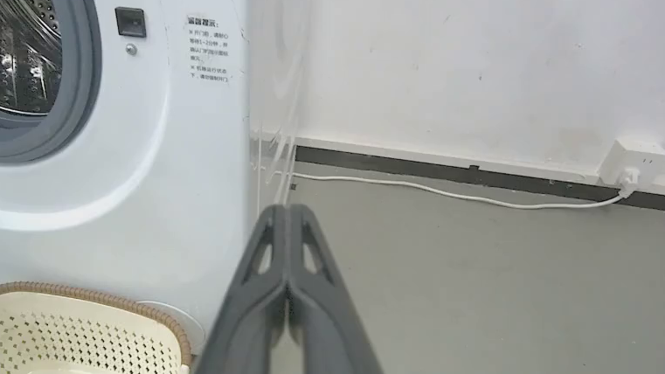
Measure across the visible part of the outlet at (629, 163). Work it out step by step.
True span ~ 11.3 cm
Edge pixels: (605, 159), (664, 169)
Span in pixels = sqrt((664 - 605)**2 + (169 - 159)**2) = 60 px
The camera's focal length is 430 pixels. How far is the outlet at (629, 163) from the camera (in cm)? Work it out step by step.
Distance = focal length * true span / span in pixels = 430 * 11.3 / 60 = 81.0 cm
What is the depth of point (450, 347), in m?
0.653
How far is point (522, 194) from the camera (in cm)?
92.7
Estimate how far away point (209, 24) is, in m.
0.302
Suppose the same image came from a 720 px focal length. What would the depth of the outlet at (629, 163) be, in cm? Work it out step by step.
Distance = focal length * true span / span in pixels = 720 * 11.3 / 60 = 135.6 cm
